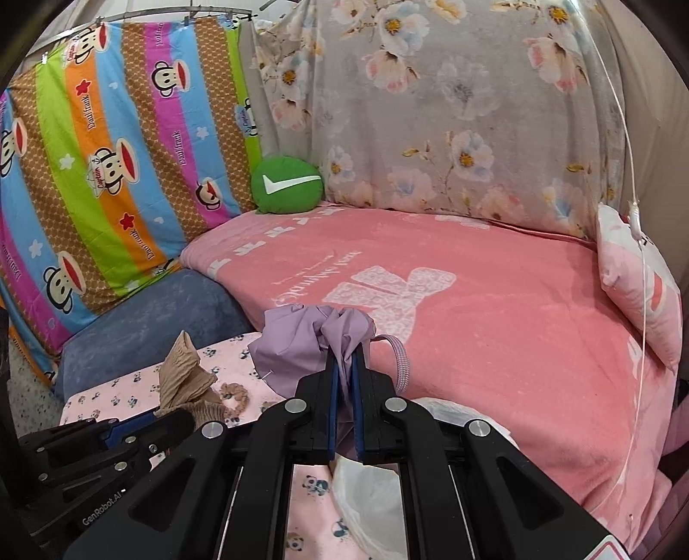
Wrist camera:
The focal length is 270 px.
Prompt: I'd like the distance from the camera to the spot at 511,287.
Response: Approx. 0.513 m

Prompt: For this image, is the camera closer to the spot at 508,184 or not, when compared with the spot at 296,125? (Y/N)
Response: Y

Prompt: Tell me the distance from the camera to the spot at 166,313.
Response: Approx. 0.708 m

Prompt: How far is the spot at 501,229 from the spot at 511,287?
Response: Approx. 0.344 m

